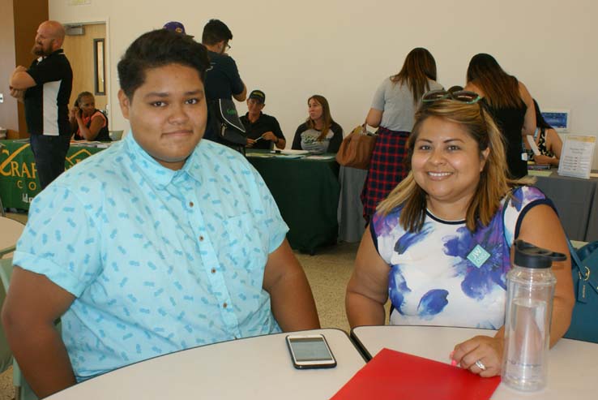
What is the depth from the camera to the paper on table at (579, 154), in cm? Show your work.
Edges: (580, 135), (573, 177)
Physical span across the view ≈ 27.0 cm
Span in the image = √((580 − 573)² + (177 − 135)²) = 43 px
Focal length ≈ 550 px
Distance from the camera = focal length × physical span ÷ span in the image = 550 × 27.0 ÷ 43 = 345.3 cm
